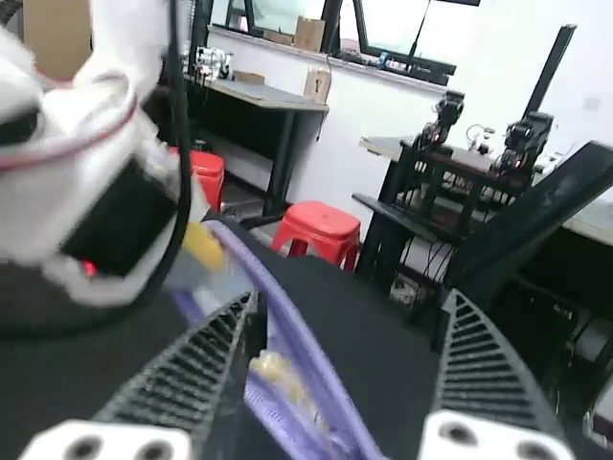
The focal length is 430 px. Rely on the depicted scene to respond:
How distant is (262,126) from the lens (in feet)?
7.062

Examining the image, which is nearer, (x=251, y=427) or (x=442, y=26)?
(x=251, y=427)

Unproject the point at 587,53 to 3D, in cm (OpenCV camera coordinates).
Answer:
(93.8, -55.8, 142.0)

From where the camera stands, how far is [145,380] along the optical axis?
0.088 m

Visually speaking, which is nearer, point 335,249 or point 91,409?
point 91,409

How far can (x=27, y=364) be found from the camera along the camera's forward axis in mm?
310

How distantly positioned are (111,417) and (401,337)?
1.313 feet

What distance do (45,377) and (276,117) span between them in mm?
1897

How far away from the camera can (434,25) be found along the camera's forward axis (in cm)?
184.8

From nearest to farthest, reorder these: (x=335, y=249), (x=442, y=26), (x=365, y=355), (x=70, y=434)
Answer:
(x=70, y=434), (x=365, y=355), (x=335, y=249), (x=442, y=26)

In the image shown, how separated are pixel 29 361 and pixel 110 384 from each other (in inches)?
2.40

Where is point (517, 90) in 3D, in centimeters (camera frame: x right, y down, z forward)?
(76.9, -47.3, 155.0)

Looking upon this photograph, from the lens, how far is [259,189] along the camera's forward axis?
2271mm

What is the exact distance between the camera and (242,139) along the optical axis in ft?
7.360

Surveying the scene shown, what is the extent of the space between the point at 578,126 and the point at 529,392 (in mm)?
1674

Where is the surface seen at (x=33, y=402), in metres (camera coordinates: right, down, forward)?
(-0.177, 0.118, 0.287)

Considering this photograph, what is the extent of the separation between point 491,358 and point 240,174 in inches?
89.89

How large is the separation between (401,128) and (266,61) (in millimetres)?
853

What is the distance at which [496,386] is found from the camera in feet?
0.284

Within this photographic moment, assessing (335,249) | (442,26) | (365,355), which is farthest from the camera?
(442,26)

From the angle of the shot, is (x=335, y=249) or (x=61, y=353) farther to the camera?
(x=335, y=249)

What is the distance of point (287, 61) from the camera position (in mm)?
2233

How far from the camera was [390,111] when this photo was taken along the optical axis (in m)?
1.952
